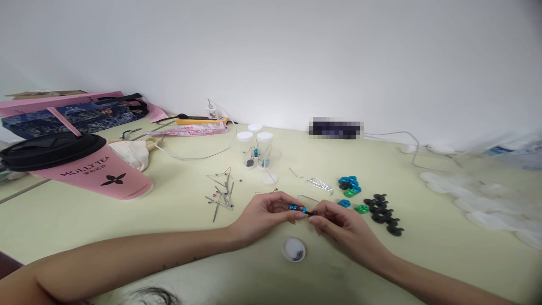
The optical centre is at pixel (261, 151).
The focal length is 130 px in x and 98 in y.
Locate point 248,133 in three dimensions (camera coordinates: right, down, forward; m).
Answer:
(-0.027, -0.050, 0.280)

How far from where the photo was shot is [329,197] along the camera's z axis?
0.940ft

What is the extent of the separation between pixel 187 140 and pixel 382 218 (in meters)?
0.582

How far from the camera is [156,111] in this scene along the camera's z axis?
644mm

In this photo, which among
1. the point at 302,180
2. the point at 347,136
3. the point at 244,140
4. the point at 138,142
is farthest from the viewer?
the point at 347,136

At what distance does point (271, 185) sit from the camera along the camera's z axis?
0.316m

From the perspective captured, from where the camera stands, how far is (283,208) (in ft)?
0.794

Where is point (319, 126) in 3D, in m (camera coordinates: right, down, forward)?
(0.233, -0.129, 0.538)

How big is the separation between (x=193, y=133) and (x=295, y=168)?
1.301 ft

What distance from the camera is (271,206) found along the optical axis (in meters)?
0.242

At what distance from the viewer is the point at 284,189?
0.307m

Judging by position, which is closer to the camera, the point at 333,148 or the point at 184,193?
the point at 184,193

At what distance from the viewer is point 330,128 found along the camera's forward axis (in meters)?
0.537

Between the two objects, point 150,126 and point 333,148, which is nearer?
point 333,148

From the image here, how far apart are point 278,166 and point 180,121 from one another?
18.91 inches

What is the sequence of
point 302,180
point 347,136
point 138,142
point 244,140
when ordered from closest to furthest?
point 244,140 < point 302,180 < point 138,142 < point 347,136

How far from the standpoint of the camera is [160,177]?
332 millimetres

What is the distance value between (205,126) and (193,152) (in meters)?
0.150

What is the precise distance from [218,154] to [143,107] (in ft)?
2.000

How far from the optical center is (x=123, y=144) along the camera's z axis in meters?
0.371

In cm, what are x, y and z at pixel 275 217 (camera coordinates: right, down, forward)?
(2.0, 13.2, 20.1)

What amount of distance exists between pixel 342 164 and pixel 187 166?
42.9cm

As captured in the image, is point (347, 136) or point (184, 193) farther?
point (347, 136)
